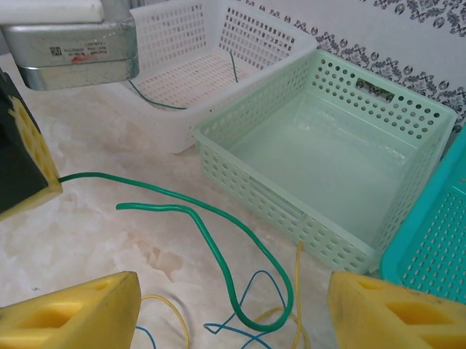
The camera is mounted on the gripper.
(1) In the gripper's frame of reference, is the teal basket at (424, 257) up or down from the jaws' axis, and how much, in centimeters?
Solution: down by 18 cm
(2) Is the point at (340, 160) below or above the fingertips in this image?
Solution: above
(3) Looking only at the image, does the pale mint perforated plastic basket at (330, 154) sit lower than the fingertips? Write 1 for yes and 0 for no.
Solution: 0
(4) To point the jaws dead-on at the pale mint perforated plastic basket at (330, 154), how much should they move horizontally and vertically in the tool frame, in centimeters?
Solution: right by 16 cm; down by 9 cm
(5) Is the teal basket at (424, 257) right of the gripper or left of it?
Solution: right
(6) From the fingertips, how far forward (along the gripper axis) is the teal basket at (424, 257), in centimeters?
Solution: 21 cm
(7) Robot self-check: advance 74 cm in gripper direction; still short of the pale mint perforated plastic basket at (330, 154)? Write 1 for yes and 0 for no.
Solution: 0
